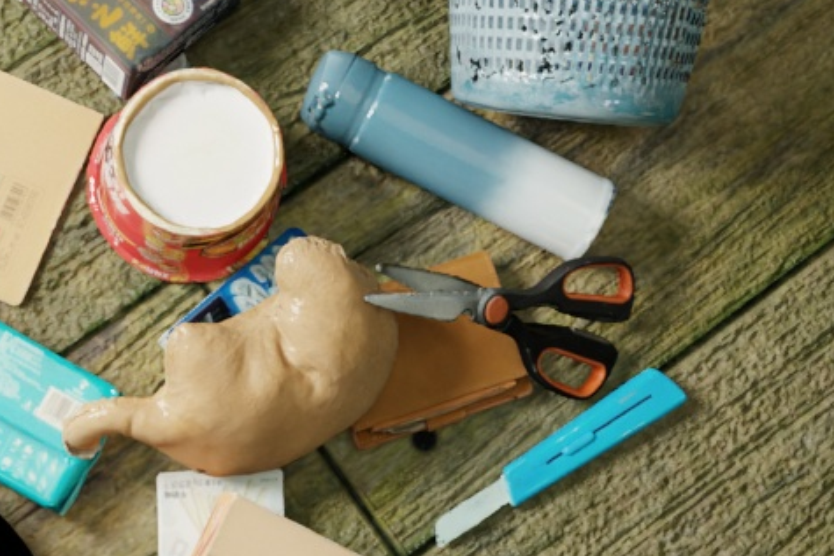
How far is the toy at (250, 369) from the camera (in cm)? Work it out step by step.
Edge pixels: (69, 449), (341, 245)
Physical size parallel to the image plane ≈ 21.8 cm
Size in pixels = √((341 - 69)² + (449 - 245)²) = 340 px
Focal length ≈ 1610 px
Distance = focal length · physical size / size in pixels = 1610 · 21.8 / 340 = 103.2 cm
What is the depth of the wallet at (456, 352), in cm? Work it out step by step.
Edge pixels: (351, 434), (529, 376)
Physical size parallel to the image plane ≈ 12.8 cm
Size in pixels = √((529 - 351)² + (434 - 376)²) = 187 px
Distance = focal length · physical size / size in pixels = 1610 · 12.8 / 187 = 110.2 cm
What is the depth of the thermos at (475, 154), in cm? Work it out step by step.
Edge pixels: (309, 81), (601, 228)
Physical size parallel to the image plane ≈ 22.4 cm
Size in pixels = √((601 - 309)² + (228 - 81)²) = 327 px
Distance = focal length · physical size / size in pixels = 1610 · 22.4 / 327 = 110.3 cm
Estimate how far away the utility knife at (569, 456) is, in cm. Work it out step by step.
Edge pixels: (435, 529), (673, 380)
Physical size parallel to the image plane ≈ 19.3 cm
Size in pixels = √((673 - 435)² + (529 - 380)²) = 281 px
Distance = focal length · physical size / size in pixels = 1610 · 19.3 / 281 = 110.6 cm
